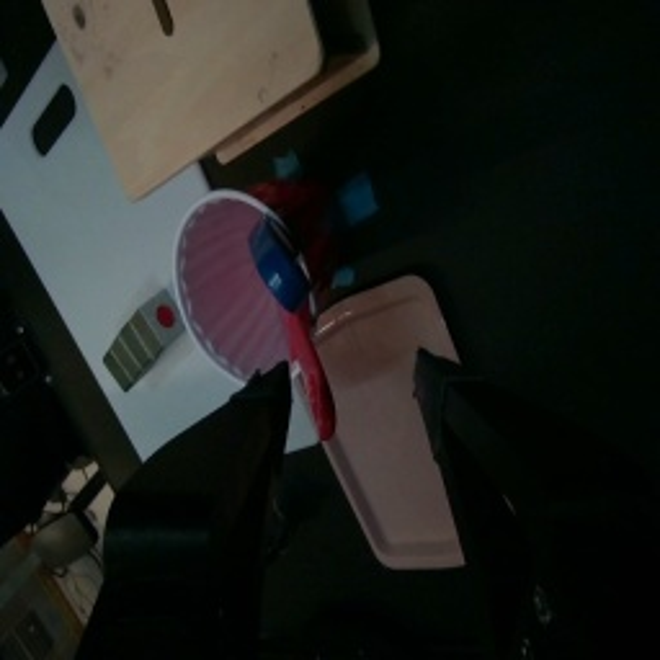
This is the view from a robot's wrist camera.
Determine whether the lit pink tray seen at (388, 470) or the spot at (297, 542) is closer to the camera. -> lit pink tray seen at (388, 470)
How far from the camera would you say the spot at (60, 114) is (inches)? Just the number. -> 14.7
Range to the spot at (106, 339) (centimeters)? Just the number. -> 45.7
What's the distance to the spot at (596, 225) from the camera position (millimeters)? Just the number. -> 255
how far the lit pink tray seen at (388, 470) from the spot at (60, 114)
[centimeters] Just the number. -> 39.5
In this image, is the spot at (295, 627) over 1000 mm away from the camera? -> nope
